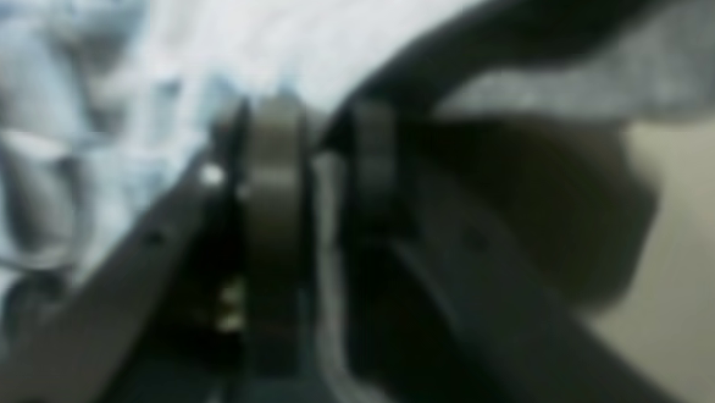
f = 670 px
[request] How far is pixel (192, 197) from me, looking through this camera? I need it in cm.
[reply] 9.1cm
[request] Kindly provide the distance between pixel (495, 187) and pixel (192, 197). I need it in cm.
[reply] 9.9cm
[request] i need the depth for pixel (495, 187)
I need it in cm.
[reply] 17.2cm
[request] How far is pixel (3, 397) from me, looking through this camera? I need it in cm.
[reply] 5.9cm
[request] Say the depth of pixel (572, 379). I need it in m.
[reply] 0.064m
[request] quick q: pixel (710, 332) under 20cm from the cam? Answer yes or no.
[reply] yes
